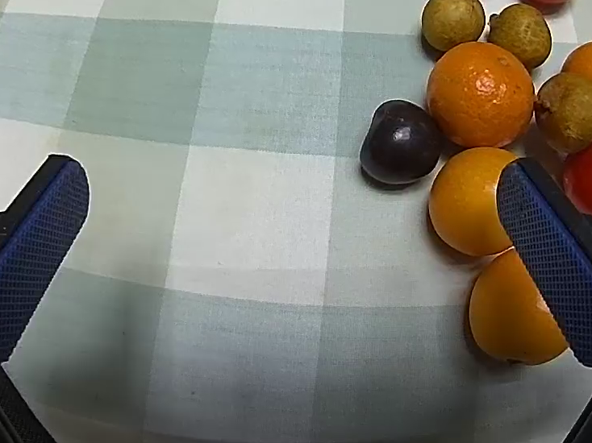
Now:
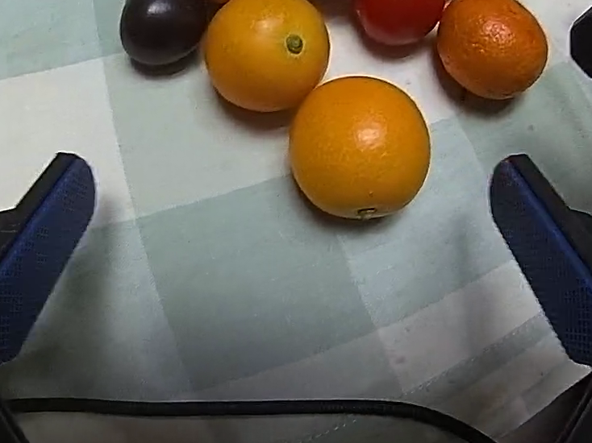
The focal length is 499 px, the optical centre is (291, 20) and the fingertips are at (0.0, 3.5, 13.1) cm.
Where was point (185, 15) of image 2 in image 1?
[425, 150]
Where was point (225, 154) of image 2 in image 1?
[416, 275]
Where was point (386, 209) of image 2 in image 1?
[528, 362]
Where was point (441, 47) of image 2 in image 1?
out of view
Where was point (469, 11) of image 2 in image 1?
out of view
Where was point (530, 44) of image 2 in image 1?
out of view
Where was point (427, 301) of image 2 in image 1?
[523, 437]
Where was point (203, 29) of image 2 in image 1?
[436, 164]
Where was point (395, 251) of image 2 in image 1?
[518, 391]
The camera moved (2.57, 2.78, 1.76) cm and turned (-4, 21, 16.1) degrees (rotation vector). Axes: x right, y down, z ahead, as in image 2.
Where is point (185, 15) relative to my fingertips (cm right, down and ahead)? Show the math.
In image 1: (425, 150)
Lens distortion: too large to triangulate
Depth ≈ 14.6 cm
Right of the camera = (x - centre x) * depth / focal length = (185 - 291) * 14.6 / 499 = -3.1 cm
Down from the camera = (y - centre y) * depth / focal length = (15 - 20) * 14.6 / 499 = -0.1 cm
Offset = (right, down, depth) - fingertips = (-3.1, -0.1, 14.6) - (0.0, 3.5, 13.1) = (-3.1, -3.6, 1.5) cm
If I closed now, would that point be between the fingertips? no
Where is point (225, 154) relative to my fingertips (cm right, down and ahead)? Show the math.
In image 1: (416, 275)
Lens distortion: too large to triangulate
Depth ≈ 14.5 cm
Right of the camera = (x - centre x) * depth / focal length = (225 - 291) * 14.5 / 499 = -1.9 cm
Down from the camera = (y - centre y) * depth / focal length = (154 - 20) * 14.5 / 499 = 3.9 cm
Offset = (right, down, depth) - fingertips = (-1.9, 3.9, 14.5) - (0.0, 3.5, 13.1) = (-1.9, 0.4, 1.4) cm
If I closed now, would that point be between the fingertips? maybe
